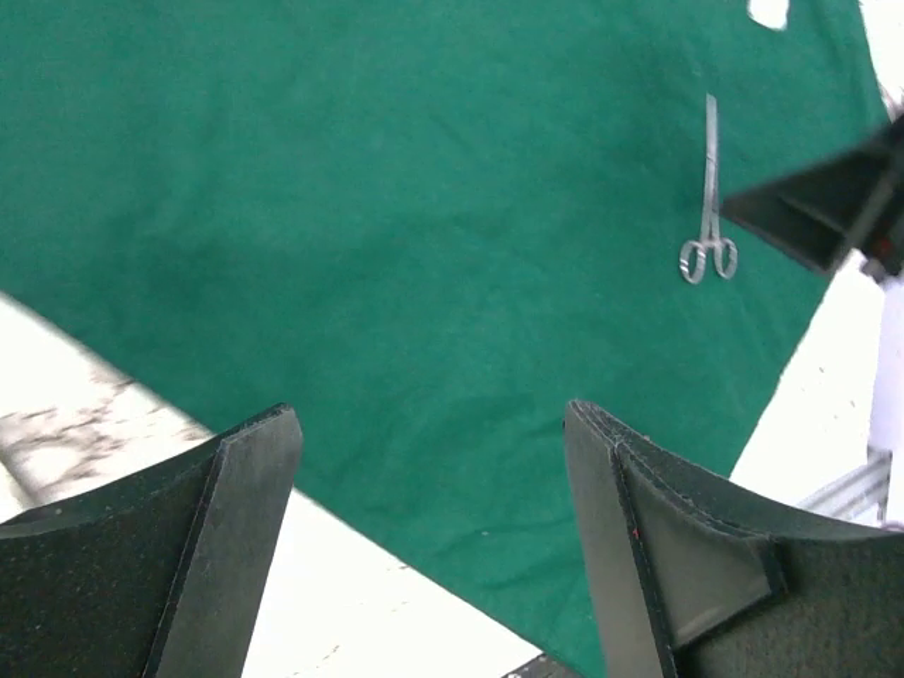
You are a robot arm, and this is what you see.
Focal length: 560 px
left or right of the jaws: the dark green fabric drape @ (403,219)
left

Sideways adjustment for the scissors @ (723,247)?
right: 8.1 in

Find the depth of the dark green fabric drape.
about 10.0 in

